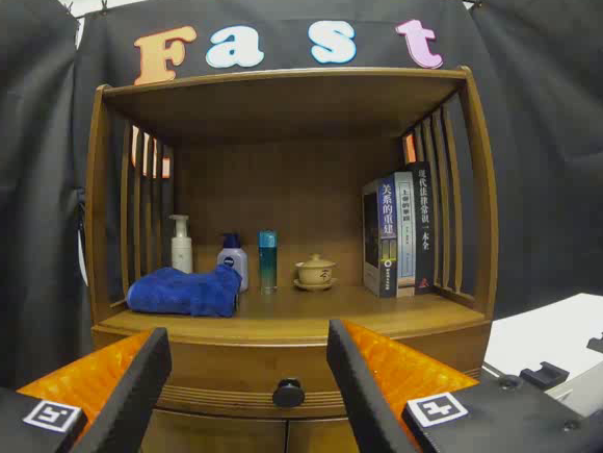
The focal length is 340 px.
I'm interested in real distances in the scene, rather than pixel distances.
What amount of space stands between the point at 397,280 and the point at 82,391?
56.3 centimetres

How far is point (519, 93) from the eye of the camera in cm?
118.5

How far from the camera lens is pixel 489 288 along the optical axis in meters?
0.40

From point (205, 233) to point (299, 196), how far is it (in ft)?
0.80

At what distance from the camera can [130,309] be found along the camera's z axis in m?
0.49

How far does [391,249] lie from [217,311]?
12.48 inches

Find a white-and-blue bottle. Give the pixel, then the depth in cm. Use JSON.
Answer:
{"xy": [232, 257], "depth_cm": 71.1}

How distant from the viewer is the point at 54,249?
0.97 m

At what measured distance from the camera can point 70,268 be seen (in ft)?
3.41

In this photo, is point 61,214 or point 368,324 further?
point 61,214

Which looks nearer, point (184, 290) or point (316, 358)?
point (316, 358)

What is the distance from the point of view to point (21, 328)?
0.78 m

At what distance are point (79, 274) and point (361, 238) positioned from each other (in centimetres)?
105.6

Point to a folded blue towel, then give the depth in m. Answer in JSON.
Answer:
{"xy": [186, 292], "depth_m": 0.499}

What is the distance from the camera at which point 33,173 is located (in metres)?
0.90

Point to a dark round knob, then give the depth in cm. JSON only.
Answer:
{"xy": [288, 394], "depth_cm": 37.4}

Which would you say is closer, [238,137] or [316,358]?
[316,358]

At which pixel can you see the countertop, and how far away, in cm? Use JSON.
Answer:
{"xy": [303, 313], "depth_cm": 55.1}

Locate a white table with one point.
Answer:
(573, 345)

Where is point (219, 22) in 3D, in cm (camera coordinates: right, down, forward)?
(-33.3, -103.0, 118.7)

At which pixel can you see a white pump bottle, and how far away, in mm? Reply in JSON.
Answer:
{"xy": [181, 245], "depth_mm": 694}

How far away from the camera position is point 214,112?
1.761ft

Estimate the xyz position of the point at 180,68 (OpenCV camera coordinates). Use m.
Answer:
(-0.492, -0.751, 1.180)
